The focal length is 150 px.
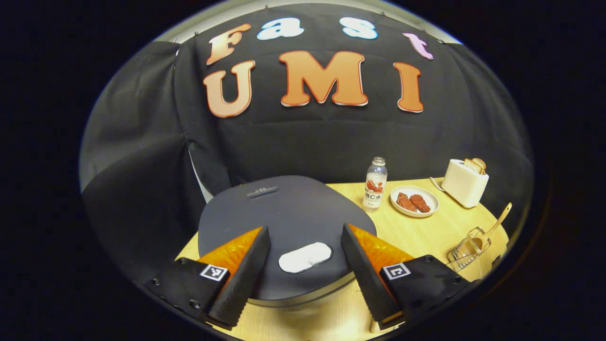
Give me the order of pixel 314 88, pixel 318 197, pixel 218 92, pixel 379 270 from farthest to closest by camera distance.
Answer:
pixel 218 92 → pixel 314 88 → pixel 318 197 → pixel 379 270

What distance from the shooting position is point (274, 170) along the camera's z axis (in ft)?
2.402

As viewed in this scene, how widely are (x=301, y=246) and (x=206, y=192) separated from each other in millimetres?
993

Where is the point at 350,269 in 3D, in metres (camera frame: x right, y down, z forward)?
(0.045, 0.107, 0.111)

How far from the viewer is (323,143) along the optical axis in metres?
0.636

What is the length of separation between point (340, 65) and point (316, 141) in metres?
0.407

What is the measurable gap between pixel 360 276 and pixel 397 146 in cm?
69.1

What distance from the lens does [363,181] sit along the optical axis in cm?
69.5

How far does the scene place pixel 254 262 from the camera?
95 mm

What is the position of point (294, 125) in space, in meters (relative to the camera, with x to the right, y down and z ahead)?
(-0.037, -0.220, 0.614)

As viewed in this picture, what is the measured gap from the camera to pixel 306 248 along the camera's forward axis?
5.45 inches

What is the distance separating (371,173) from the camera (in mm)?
403

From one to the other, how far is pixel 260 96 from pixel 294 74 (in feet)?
0.610

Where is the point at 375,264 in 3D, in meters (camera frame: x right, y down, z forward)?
(0.051, 0.074, 0.078)

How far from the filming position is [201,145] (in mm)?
759

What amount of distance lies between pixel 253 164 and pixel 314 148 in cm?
32.4

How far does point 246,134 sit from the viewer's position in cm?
67.1

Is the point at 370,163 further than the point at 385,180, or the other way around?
the point at 370,163

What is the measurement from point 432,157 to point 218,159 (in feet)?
4.086

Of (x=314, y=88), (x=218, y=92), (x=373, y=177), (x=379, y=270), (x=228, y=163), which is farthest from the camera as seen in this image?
(x=228, y=163)

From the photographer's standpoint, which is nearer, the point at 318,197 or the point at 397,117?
the point at 318,197

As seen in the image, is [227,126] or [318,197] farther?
[227,126]

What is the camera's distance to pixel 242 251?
0.099 metres
